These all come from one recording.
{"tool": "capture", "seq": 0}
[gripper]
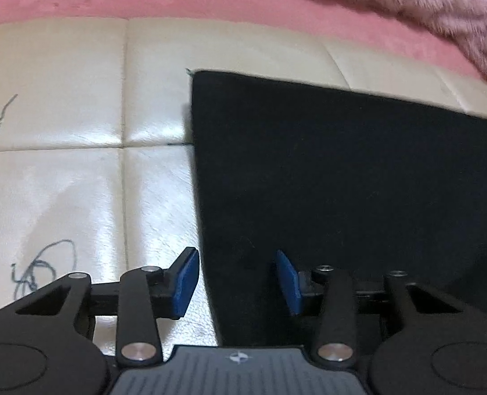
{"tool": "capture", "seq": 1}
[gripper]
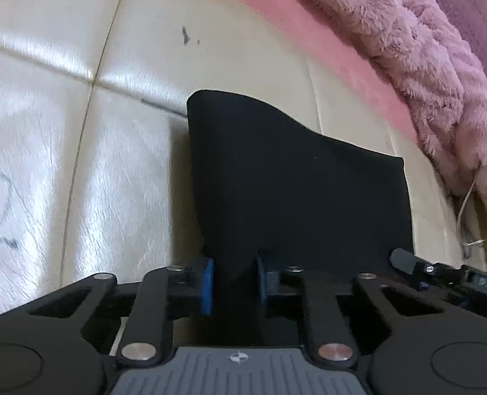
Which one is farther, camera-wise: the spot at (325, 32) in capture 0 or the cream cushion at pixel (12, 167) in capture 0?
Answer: the spot at (325, 32) in capture 0
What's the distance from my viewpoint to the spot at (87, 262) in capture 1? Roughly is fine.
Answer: around 13 centimetres
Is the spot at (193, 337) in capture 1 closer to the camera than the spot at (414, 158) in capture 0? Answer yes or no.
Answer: yes
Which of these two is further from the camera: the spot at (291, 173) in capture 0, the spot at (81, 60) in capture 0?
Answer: the spot at (81, 60) in capture 0
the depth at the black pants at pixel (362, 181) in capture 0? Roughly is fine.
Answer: around 20 centimetres
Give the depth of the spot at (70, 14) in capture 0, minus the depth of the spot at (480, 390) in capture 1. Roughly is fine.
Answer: 22 centimetres
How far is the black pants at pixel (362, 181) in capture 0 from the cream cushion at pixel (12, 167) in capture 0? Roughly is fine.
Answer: around 22 centimetres
